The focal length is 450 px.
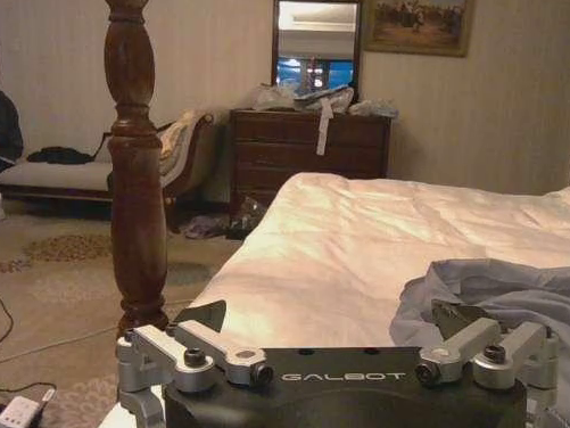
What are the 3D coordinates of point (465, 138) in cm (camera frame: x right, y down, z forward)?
(151.3, -63.4, 365.9)

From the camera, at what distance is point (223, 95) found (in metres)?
3.81

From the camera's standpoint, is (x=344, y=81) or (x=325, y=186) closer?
(x=325, y=186)

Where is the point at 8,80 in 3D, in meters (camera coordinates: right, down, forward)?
(-2.422, -1.176, 3.993)

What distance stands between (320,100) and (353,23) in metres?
0.78

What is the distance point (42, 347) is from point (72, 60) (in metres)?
2.99

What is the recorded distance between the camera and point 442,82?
11.759 feet

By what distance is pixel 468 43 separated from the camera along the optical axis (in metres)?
3.49

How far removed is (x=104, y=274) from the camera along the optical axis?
245.1 cm

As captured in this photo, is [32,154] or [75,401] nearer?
[75,401]

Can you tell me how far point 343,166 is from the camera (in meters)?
3.31

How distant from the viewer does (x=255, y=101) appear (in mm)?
3380

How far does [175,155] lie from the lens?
320.5cm

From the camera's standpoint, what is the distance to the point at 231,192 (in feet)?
11.40

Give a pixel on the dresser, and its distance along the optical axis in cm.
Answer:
[310, 149], 331.4 cm

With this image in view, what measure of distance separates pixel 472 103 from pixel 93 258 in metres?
3.05

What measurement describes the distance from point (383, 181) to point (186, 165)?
1.75 metres
